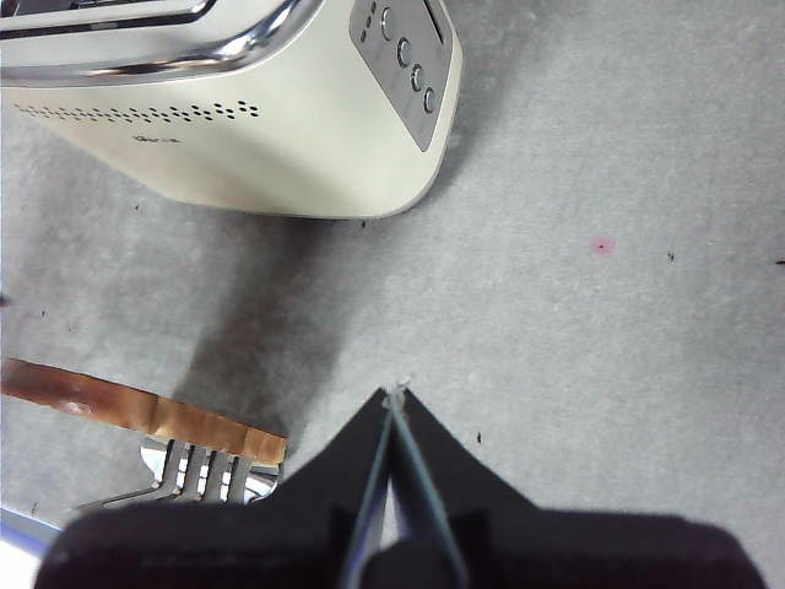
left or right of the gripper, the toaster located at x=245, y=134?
left
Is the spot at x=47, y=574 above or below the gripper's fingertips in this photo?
below
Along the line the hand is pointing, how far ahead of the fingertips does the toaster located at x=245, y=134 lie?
16.5 centimetres
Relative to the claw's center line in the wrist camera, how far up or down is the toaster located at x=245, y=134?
4.7 centimetres up
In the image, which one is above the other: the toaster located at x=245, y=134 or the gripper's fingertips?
the toaster located at x=245, y=134
